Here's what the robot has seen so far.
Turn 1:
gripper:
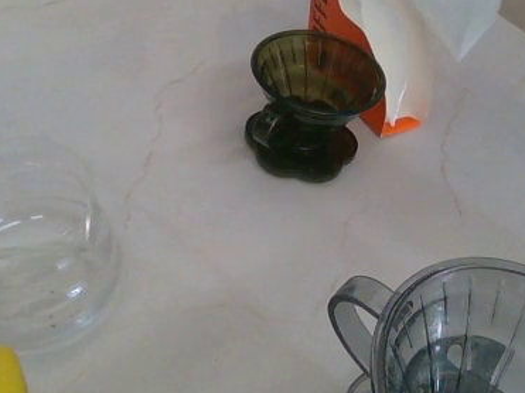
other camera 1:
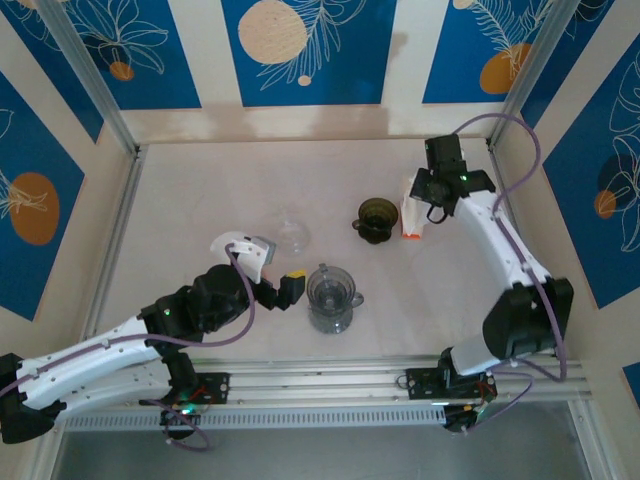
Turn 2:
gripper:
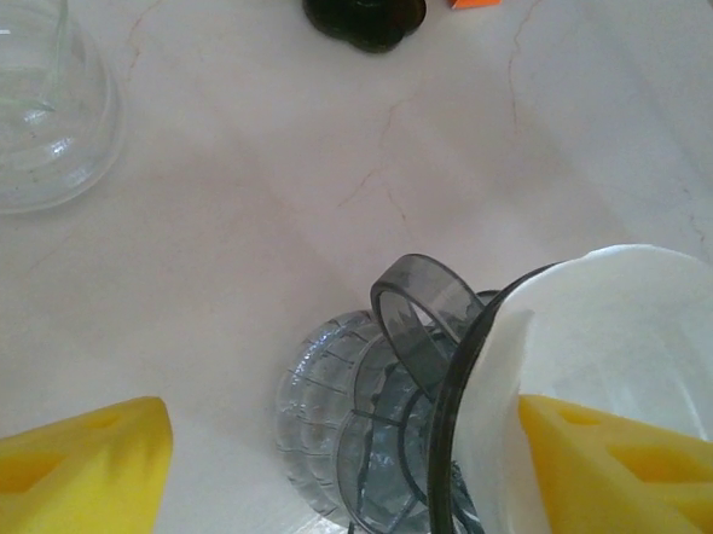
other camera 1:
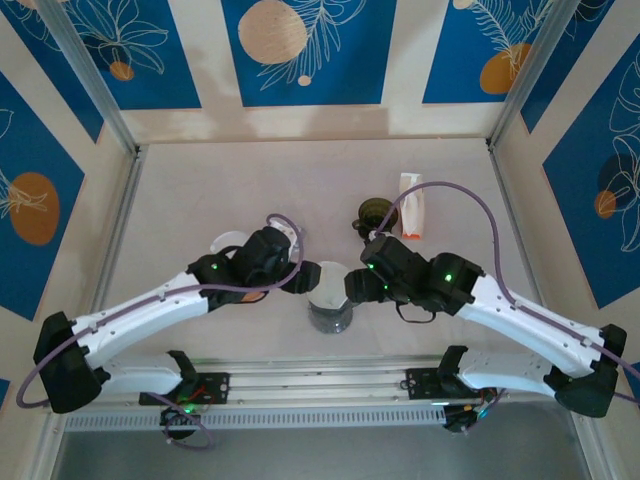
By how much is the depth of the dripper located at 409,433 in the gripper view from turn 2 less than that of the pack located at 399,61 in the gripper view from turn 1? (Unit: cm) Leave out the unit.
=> 31.7
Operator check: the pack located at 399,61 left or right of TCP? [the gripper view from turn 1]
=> right
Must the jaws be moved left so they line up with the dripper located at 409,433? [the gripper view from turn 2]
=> no
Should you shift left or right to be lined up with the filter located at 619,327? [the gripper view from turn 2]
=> right
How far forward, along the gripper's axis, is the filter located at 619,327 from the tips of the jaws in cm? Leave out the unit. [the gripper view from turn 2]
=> 3.4
